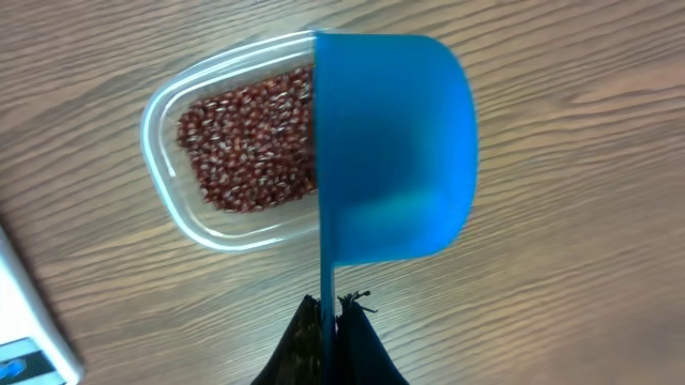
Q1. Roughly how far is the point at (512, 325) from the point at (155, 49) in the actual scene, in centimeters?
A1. The distance separating the point at (512, 325) and the point at (155, 49) is roughly 40.1 cm.

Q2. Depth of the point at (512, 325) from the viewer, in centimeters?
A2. In camera coordinates, the point at (512, 325) has a depth of 34.4 cm.

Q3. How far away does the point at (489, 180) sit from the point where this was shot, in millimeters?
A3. Along the camera's viewing axis, the point at (489, 180) is 308 mm out.

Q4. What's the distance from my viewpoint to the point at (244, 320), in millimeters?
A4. The point at (244, 320) sits 312 mm from the camera.

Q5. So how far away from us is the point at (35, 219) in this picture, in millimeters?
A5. Seen from the camera, the point at (35, 219) lies at a depth of 272 mm.

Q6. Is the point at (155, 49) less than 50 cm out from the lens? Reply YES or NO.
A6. YES

